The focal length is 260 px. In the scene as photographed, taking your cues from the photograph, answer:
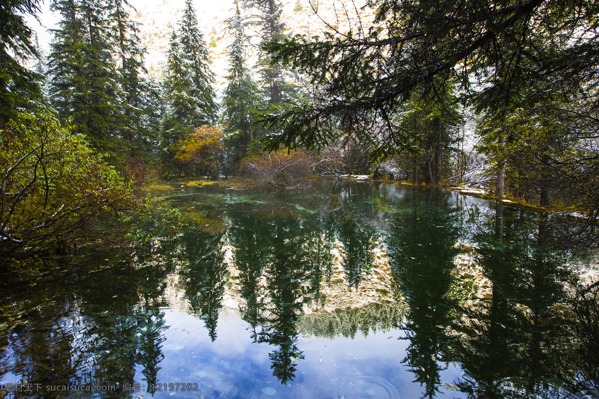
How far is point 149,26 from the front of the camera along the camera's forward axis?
69375mm

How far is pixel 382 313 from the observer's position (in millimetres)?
3982

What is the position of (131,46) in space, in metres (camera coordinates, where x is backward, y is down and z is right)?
(-23.23, -13.59, -14.87)

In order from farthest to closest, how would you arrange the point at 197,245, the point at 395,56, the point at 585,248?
the point at 197,245 → the point at 585,248 → the point at 395,56

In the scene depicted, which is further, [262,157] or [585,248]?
[262,157]

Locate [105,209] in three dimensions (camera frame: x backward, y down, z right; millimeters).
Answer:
(-5203, 193, -3844)

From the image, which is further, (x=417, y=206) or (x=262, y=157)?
(x=262, y=157)

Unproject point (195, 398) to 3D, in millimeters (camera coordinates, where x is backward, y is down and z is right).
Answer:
(-2631, 1998, -1043)

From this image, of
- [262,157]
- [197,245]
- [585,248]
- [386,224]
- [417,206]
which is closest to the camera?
[585,248]

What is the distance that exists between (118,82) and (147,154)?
5.94 meters

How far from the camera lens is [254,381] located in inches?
113

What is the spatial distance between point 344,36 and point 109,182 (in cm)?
504

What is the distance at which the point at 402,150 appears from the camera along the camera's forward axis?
4523 millimetres

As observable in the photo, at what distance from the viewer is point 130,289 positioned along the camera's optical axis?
15.3 feet

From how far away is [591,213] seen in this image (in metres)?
3.72

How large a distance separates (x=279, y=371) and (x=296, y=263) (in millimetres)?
2957

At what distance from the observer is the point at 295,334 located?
11.8 ft

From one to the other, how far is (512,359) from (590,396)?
58cm

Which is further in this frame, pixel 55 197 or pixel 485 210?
pixel 485 210

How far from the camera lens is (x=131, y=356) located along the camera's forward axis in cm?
305

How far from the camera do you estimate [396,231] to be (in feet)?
27.0

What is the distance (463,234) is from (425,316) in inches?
197

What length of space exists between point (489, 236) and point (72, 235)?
9.68 metres
